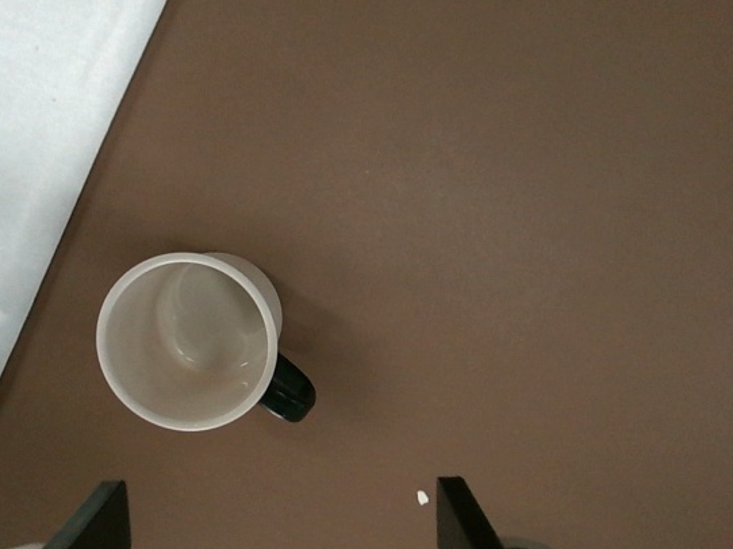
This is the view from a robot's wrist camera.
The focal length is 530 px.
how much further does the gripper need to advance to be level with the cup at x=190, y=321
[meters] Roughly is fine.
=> 0.20
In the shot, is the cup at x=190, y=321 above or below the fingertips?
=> Above.
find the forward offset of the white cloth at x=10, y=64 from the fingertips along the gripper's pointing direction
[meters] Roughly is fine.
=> 0.20
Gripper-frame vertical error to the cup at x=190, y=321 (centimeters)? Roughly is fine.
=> 2 up
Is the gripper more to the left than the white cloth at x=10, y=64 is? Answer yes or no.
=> No.
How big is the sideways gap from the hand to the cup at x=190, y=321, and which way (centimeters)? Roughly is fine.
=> 7 left
